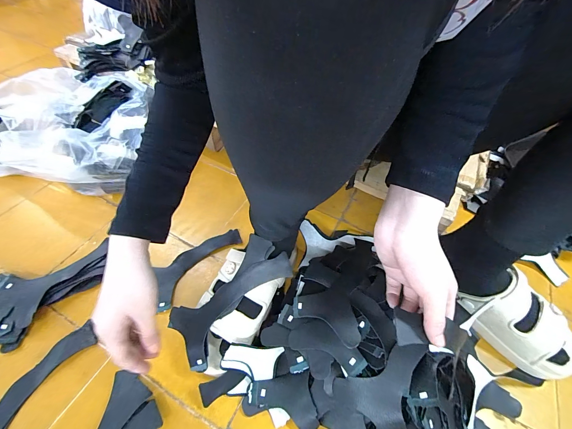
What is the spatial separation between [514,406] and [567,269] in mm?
304

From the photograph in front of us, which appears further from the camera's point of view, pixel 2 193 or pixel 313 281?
pixel 2 193

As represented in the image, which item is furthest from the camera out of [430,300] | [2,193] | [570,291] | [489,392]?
[2,193]

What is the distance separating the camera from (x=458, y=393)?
1.133 ft

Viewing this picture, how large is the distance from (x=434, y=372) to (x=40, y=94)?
923 mm

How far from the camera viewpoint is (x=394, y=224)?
25.3 centimetres

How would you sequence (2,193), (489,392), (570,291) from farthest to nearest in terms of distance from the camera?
(2,193) > (570,291) > (489,392)

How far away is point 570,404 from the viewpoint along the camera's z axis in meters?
0.374

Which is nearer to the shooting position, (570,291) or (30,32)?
(570,291)

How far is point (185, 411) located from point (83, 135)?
0.545 m

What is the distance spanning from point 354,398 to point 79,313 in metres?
0.433

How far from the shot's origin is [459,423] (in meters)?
0.336

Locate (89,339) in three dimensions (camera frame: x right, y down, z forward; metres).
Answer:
(-0.298, 0.191, 0.409)

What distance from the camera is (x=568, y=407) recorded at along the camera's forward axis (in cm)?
37.1

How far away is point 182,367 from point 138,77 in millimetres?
626

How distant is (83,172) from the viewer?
525mm

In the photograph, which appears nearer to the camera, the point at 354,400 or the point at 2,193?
the point at 354,400

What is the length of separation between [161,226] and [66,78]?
60.5cm

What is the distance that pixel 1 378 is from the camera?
0.374 meters

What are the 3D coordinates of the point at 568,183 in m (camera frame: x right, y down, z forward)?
(0.288, -0.032, 0.271)

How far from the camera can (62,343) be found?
0.402 meters

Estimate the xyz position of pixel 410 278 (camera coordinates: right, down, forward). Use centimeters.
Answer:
(11.6, 6.0, 24.8)

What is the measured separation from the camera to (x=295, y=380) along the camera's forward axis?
1.204 ft
